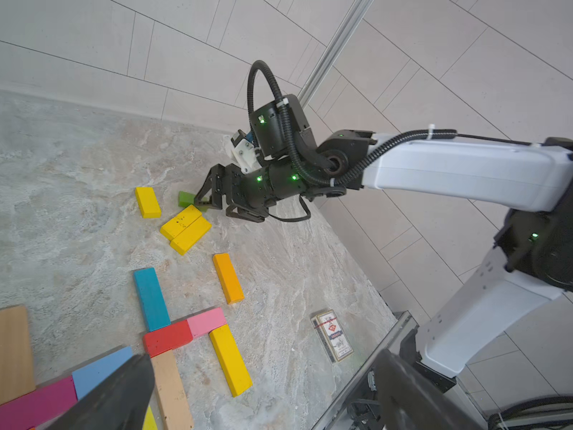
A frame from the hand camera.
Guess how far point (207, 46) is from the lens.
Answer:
About 57.6 cm from the camera.
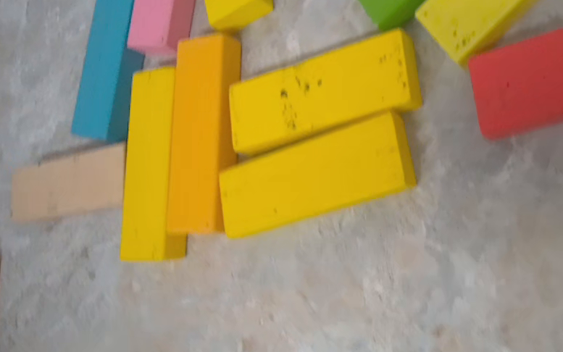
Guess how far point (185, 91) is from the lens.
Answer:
About 26.0 cm from the camera.
